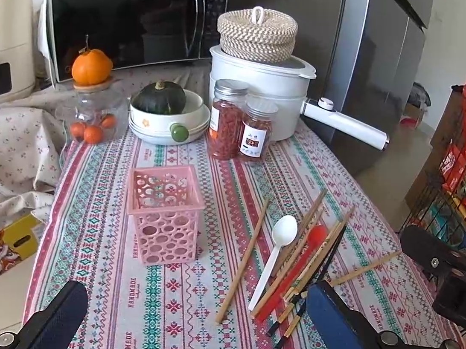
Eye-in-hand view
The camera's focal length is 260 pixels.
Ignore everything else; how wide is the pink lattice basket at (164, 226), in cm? 6.9 cm
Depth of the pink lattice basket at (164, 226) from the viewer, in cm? 28.0 cm
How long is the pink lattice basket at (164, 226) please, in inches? 4.7 in
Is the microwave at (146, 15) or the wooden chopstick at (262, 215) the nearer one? the wooden chopstick
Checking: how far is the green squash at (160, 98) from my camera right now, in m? 0.472 m
